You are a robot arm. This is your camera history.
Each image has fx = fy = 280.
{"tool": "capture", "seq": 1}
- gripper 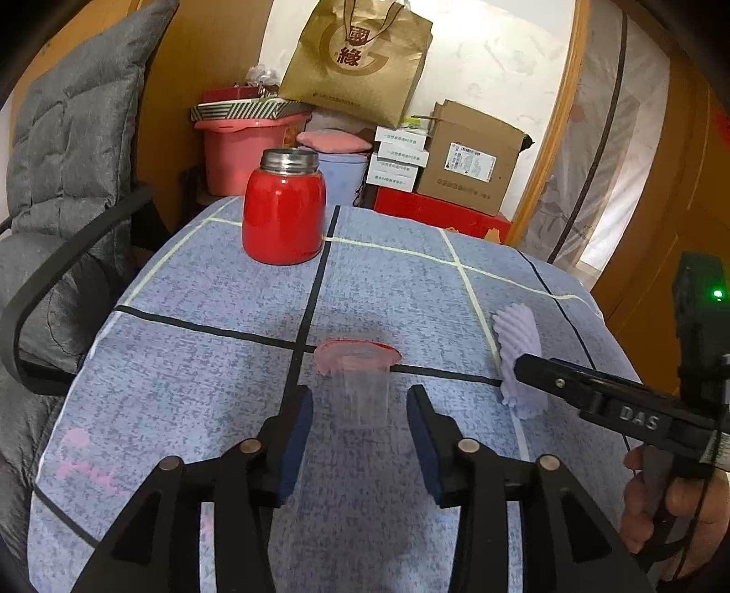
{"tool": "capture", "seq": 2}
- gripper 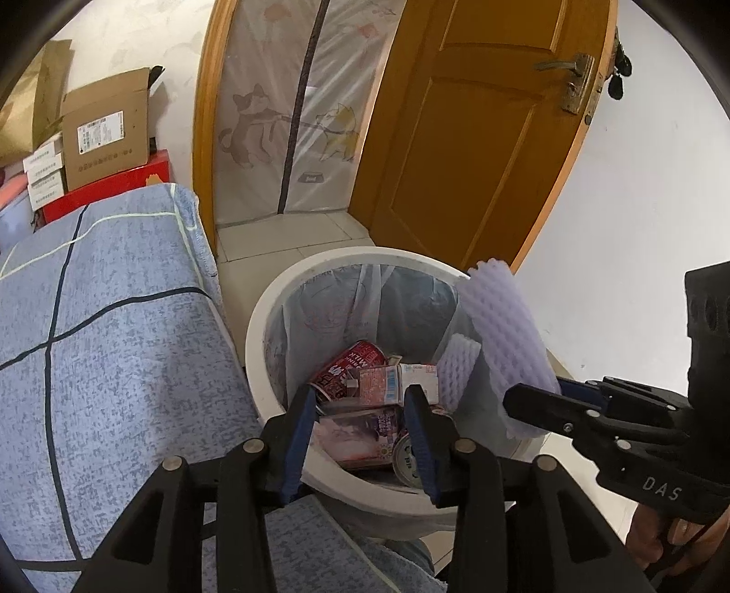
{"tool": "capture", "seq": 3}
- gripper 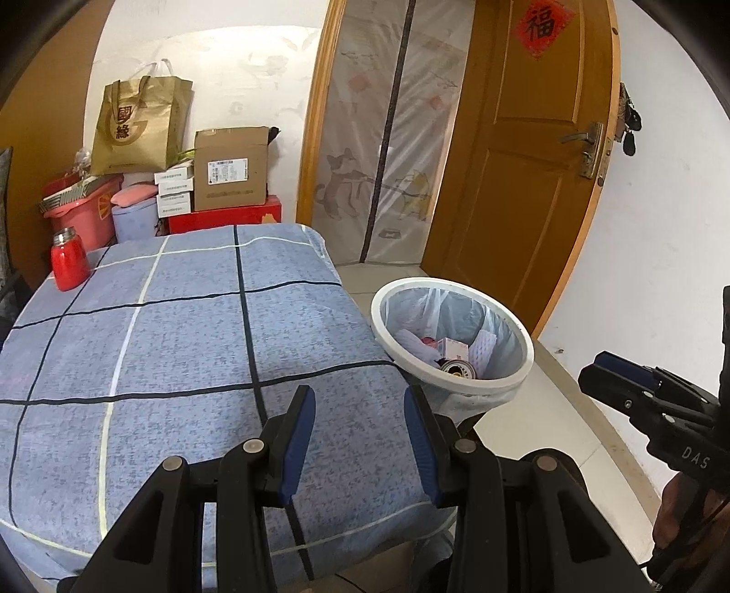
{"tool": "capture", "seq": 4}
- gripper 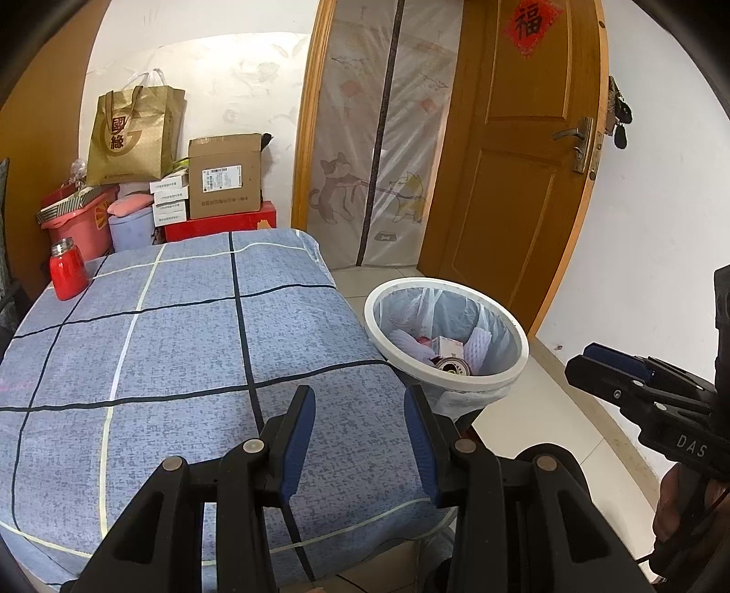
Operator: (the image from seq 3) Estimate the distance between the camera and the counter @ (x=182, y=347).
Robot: 0.260 meters
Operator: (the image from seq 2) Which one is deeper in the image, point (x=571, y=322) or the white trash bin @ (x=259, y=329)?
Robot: point (x=571, y=322)
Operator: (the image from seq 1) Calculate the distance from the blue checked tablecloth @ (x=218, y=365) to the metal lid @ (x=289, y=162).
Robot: 0.176 meters
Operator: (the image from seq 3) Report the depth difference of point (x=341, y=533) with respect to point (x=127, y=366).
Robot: -0.052 meters
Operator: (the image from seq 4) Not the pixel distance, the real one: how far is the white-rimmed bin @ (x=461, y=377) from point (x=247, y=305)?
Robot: 0.277 meters
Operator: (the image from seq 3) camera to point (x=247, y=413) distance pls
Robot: 0.213 meters
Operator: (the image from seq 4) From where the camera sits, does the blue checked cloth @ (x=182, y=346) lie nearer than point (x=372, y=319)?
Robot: yep
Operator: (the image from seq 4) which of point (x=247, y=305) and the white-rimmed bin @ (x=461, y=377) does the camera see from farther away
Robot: point (x=247, y=305)
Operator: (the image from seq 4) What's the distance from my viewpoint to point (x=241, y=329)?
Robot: 0.308 meters
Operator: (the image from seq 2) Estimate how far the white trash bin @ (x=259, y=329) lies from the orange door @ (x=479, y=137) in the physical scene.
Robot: 0.797 meters
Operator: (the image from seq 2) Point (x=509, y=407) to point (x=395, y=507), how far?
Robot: 0.075 meters
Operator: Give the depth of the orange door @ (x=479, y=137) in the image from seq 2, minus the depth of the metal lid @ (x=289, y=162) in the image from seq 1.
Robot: 0.414 meters
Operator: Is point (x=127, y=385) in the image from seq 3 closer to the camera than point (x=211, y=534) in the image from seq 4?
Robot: nope
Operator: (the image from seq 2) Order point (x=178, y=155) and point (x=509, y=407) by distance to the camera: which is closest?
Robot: point (x=509, y=407)
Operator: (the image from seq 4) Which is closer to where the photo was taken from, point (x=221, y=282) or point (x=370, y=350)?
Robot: point (x=370, y=350)
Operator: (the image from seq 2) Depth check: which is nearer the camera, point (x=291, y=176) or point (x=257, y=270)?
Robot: point (x=257, y=270)
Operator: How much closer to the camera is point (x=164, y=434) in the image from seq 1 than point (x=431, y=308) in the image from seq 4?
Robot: 0.373 meters
